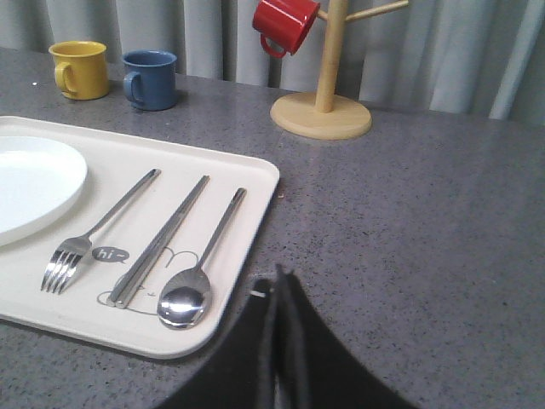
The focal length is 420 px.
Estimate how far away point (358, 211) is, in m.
0.430
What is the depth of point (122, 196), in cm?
42.3
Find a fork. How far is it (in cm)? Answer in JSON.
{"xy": [72, 249], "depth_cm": 33.6}
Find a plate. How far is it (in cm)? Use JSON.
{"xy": [43, 170], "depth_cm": 44.7}
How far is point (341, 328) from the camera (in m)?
0.307
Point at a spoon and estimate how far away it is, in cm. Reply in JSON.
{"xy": [186, 296], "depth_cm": 30.8}
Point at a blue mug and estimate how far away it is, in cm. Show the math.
Pixel: (150, 78)
Edges: (123, 81), (174, 79)
Span in the image = √((174 - 123)² + (81 - 79)²) = 51 px
Physical span ≈ 6.9 cm
Depth = focal length · physical span / span in the image = 420 · 6.9 / 51 = 56.8 cm
